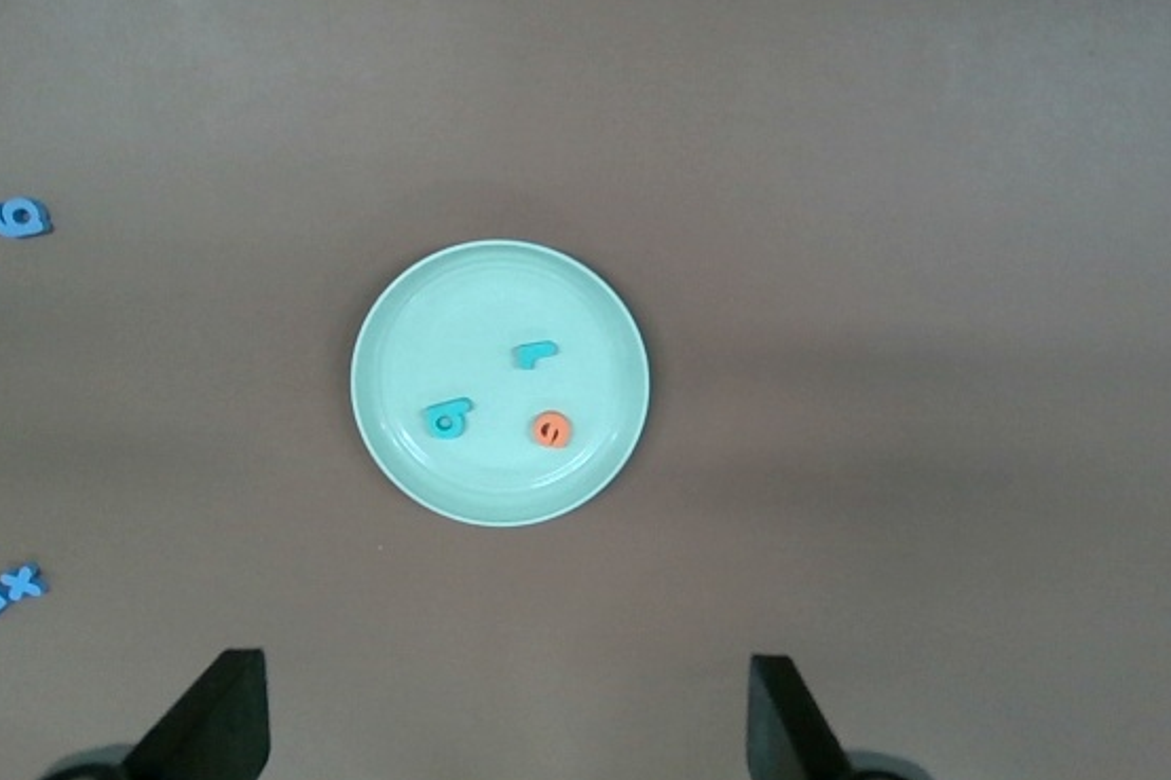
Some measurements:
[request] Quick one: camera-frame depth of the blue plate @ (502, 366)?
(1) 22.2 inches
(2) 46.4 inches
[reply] (1) 22.2 inches
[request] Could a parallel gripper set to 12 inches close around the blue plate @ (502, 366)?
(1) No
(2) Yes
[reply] (2) Yes
